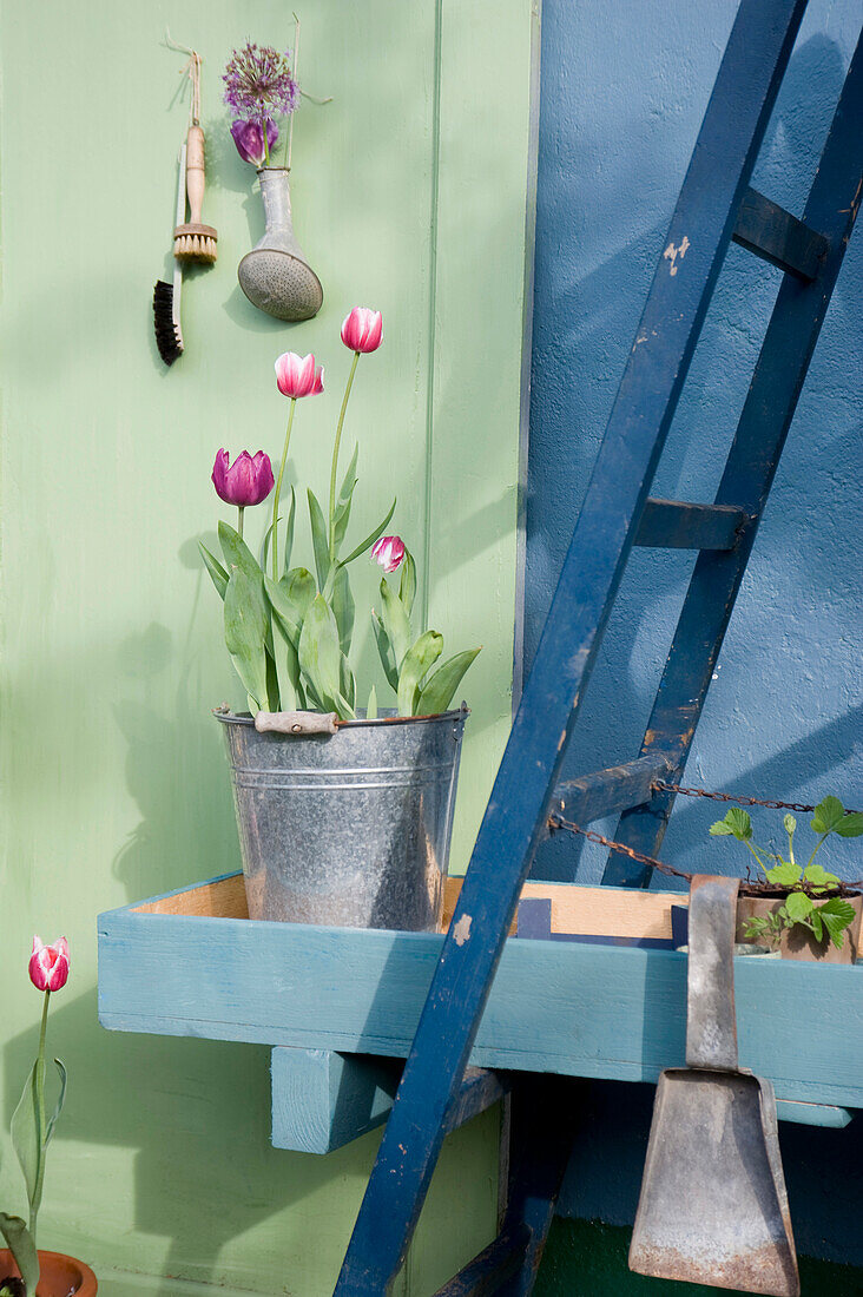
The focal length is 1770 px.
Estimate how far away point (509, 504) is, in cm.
233.2
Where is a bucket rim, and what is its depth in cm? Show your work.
Pixel: (353, 724)
Edges: (221, 722), (467, 716)
Span in the image = √((467 - 221)² + (722 - 716)²) = 246 px
Actual span ≈ 27.9 cm
Depth = focal length · actual span / span in the image = 1770 · 27.9 / 246 = 200.7 cm
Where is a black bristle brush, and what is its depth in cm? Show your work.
Pixel: (175, 289)
Edges: (166, 362), (184, 142)
Span in the image = √((184 - 166)² + (362 - 142)²) = 221 px
Actual span ≈ 30.7 cm
Depth = focal length · actual span / span in the image = 1770 · 30.7 / 221 = 245.9 cm
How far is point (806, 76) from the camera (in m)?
2.243
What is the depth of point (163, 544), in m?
2.490
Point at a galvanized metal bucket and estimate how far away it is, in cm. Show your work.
Pixel: (348, 818)
Edges: (239, 829), (452, 811)
Span in the image = √((452 - 239)² + (829 - 811)²) = 214 px
Actual span ≈ 23.9 cm
Depth = focal length · actual span / span in the image = 1770 · 23.9 / 214 = 197.7 cm
